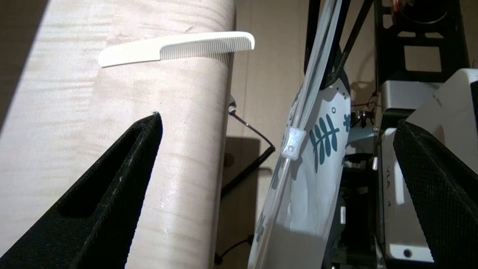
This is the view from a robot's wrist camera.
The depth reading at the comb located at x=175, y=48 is 34.0 centimetres.
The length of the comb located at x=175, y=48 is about 17.0 centimetres.
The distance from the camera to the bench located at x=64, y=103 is 32.1 centimetres.
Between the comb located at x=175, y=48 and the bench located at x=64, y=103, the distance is 12.7 centimetres.
